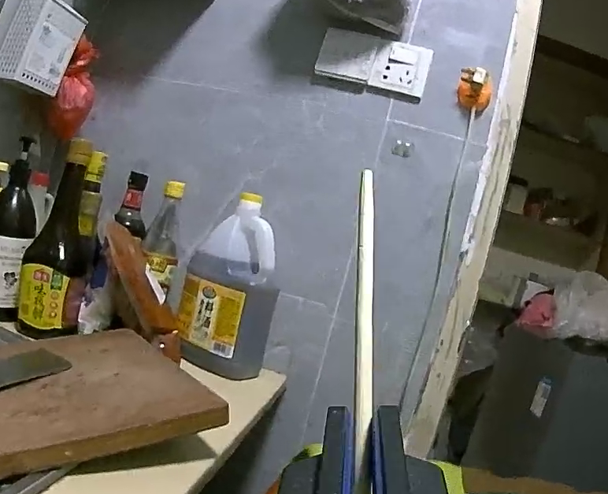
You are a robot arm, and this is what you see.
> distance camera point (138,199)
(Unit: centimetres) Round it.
73cm.
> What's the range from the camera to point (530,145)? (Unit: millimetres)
1918mm.
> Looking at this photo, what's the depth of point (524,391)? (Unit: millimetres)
1182mm.
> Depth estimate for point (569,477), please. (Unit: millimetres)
970mm.
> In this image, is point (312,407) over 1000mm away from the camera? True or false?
False.
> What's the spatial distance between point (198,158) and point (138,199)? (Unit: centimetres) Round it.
12cm.
